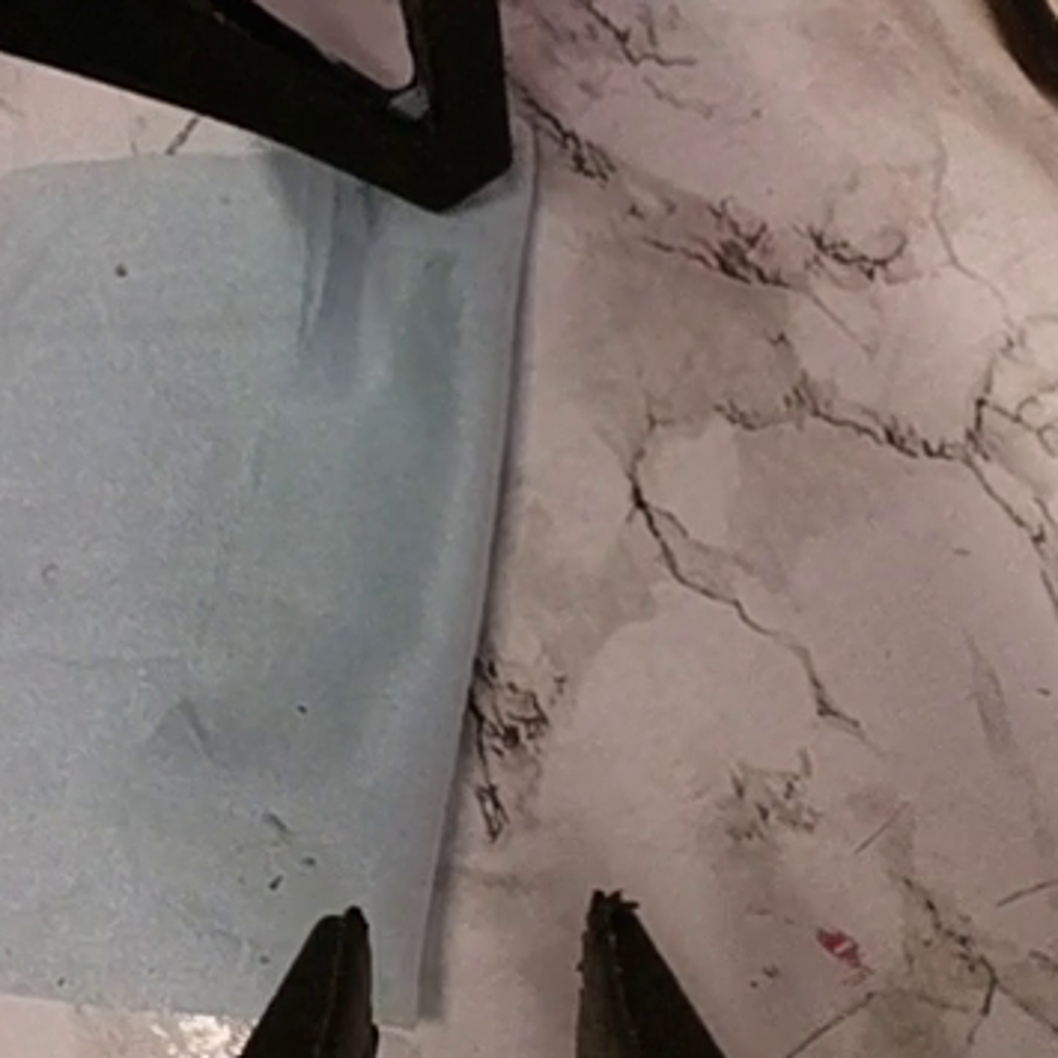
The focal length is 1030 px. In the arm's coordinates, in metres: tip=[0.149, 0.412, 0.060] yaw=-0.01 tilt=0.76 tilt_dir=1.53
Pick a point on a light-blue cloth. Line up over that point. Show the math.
Light-blue cloth: at (233, 371)
Spot straight below the gripper: (465, 895)
Gap right in the image ≈ -0.037 m
Gap up in the image ≈ 0.081 m
Image right, in the arm's axes = (cos(yaw), sin(yaw)) = (cos(-0.01), sin(-0.01)) = (1.000, -0.010)
Image up, in the arm's axes = (-sin(yaw), cos(yaw)) = (0.010, 1.000)
Move = gap right * image right + gap up * image up = -0.037 * (1.000, -0.010) + 0.081 * (0.010, 1.000) = (-0.036, 0.081) m
Target = tip + move = (0.149, 0.412) + (-0.036, 0.081) = (0.113, 0.493) m
Length of the move = sqrt((-0.036)^2 + 0.081^2) = 0.089 m
Already lined up (within 0.02 m)? 0.089 >= 0.02, so no
